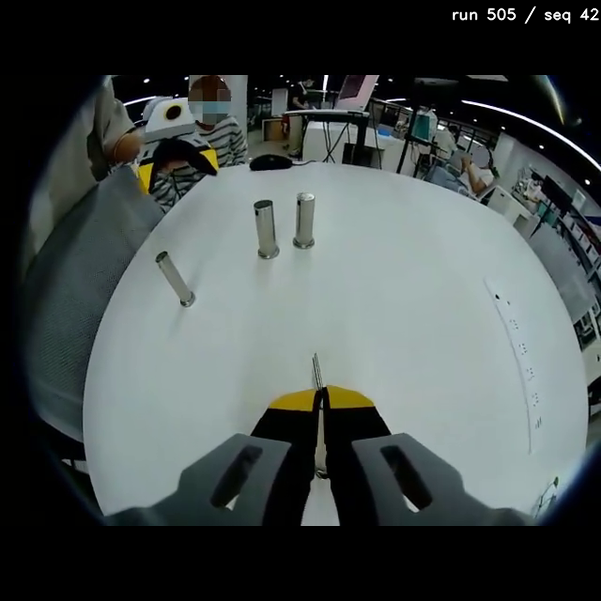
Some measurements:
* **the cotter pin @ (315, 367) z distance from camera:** 15.0 cm.
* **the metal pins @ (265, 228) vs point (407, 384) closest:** Point (407, 384).
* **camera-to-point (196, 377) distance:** 13.6 cm.
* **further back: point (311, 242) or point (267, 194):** Point (267, 194).
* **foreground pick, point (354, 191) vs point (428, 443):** Point (428, 443).
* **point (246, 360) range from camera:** 15.0 cm.
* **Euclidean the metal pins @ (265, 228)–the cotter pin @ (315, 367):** 14.2 cm.
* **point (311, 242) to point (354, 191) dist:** 21.2 cm.
